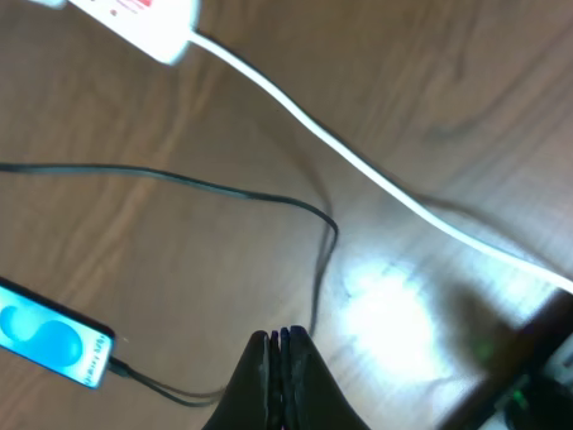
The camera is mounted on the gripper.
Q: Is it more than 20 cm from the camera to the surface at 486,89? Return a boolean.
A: true
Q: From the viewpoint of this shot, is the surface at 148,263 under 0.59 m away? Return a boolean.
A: true
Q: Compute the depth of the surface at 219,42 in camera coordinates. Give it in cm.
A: 36.1
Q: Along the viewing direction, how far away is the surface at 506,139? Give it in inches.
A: 14.2
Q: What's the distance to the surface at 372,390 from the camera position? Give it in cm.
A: 42.3
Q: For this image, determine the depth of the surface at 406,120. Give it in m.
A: 0.363
